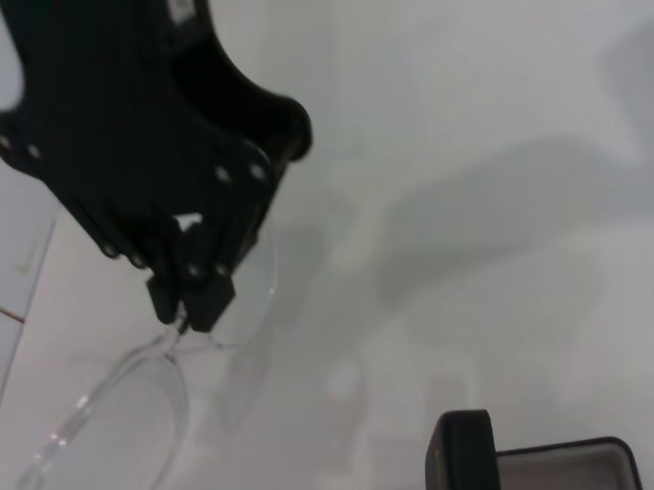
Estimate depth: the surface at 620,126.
~12.9 in
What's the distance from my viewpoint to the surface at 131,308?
~17.0 in
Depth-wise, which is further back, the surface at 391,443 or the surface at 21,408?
the surface at 21,408
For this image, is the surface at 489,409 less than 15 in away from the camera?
yes
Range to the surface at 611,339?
~11.0 in
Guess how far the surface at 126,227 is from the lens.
~8.2 in
